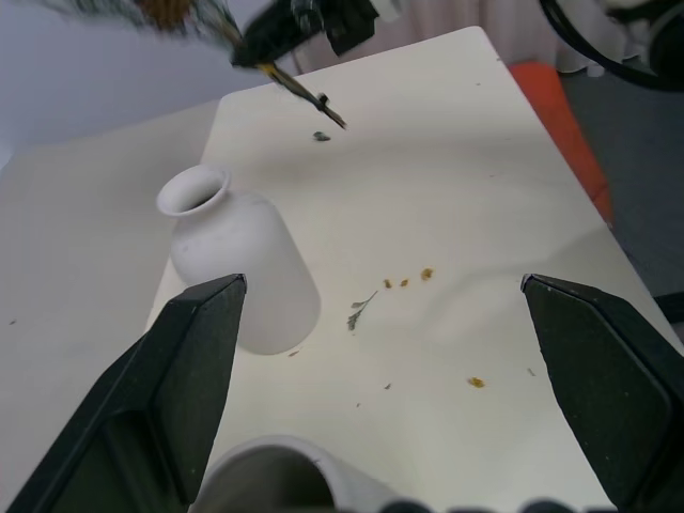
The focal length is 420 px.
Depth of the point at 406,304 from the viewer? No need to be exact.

32 cm

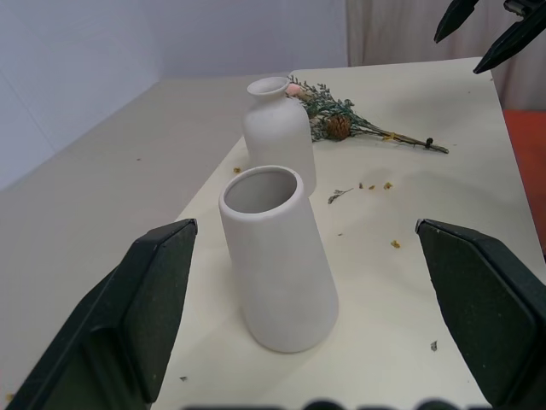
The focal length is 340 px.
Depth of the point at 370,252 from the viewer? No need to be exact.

33 cm

